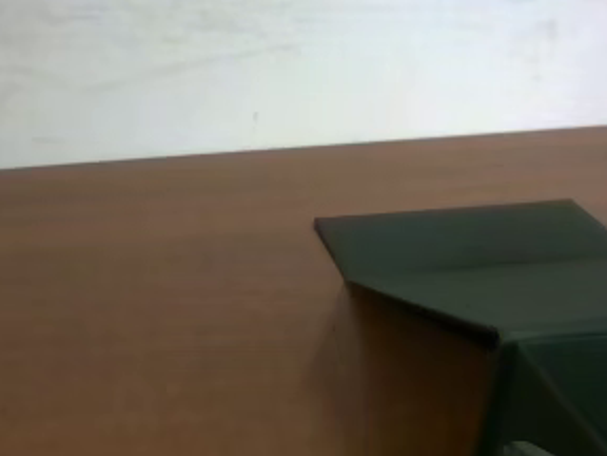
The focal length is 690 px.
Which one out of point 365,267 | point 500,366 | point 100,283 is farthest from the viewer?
point 365,267

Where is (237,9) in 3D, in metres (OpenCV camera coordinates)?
(-0.058, -0.187, 0.589)

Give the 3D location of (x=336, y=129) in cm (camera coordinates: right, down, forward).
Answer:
(2.8, -9.3, 66.9)

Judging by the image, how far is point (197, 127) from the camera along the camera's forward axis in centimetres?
62.6

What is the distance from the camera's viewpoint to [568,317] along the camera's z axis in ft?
1.000

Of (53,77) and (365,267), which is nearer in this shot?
(365,267)

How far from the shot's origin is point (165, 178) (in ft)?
1.919

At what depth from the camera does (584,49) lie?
0.706m

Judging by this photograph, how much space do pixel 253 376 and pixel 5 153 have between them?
35.0cm

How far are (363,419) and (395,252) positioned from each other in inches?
6.66

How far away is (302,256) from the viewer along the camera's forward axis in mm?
487

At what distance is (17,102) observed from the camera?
0.564 metres

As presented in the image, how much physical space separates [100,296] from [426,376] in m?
0.201

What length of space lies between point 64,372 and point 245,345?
0.104 meters

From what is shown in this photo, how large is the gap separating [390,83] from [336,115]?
0.057 metres

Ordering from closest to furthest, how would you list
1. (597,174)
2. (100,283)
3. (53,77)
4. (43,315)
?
(43,315) < (100,283) < (53,77) < (597,174)

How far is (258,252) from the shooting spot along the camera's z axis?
19.20 inches

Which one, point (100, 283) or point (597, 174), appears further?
point (597, 174)

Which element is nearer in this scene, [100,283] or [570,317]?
[570,317]

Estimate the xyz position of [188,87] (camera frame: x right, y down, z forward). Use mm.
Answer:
(-103, -125, 607)

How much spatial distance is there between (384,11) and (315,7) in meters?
0.063

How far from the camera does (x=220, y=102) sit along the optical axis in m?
0.622

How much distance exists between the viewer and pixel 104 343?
1.258 ft
